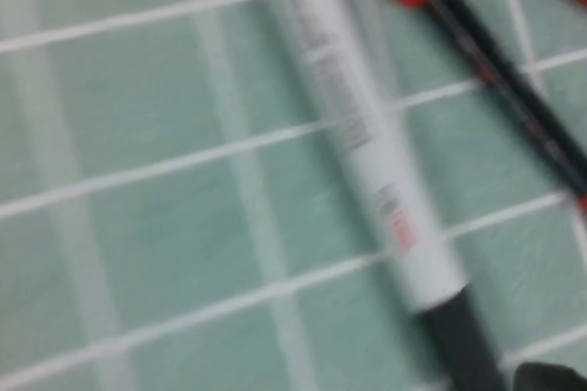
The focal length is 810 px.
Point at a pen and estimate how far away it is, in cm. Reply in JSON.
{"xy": [367, 138], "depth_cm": 21.2}
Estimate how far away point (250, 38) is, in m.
0.22
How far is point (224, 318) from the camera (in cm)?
20.5
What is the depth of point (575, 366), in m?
0.23
